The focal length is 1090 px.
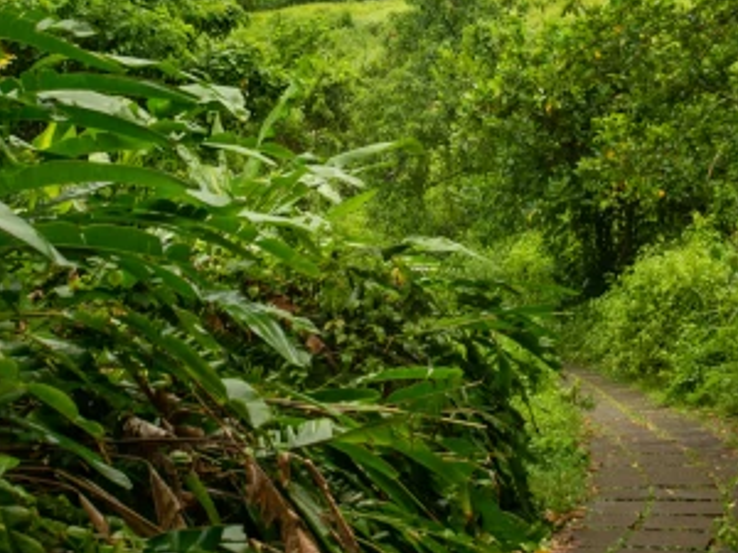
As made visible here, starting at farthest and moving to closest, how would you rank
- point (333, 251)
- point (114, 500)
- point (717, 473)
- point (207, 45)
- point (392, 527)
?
point (207, 45) > point (717, 473) > point (333, 251) > point (392, 527) > point (114, 500)

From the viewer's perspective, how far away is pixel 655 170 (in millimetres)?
11132

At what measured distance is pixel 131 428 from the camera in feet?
8.57

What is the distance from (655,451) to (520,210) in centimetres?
745

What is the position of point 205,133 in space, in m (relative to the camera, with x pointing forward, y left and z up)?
(3.26, 0.47, 0.42)

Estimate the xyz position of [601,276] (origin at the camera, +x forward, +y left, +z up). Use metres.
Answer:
(13.21, -2.86, 0.00)

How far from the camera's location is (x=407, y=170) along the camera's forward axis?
19.1m

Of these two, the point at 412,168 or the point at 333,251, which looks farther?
the point at 412,168

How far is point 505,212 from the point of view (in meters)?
14.6

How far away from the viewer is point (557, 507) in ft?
17.7

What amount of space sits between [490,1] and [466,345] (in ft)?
54.7

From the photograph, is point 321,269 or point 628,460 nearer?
point 321,269

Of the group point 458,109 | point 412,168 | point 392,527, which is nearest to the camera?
point 392,527

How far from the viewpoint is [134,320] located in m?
2.38

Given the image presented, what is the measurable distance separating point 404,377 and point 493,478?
0.92 m

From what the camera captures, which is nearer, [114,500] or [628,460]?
[114,500]

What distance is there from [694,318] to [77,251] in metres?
7.63

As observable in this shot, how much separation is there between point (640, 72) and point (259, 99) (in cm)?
600

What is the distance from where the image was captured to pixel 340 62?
1923 centimetres

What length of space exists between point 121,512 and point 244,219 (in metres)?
0.80

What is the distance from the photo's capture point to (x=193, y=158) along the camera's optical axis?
10.6ft

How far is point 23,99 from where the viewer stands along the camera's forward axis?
90.7 inches

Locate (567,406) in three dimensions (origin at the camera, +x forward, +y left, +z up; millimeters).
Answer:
(7748, -1415, -918)
